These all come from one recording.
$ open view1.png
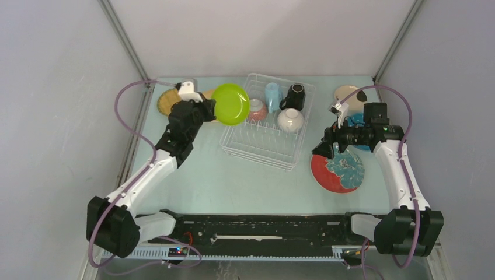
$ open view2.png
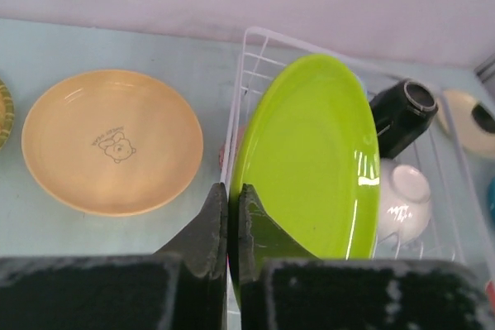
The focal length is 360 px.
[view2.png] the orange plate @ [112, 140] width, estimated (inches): 8
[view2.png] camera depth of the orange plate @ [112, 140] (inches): 17
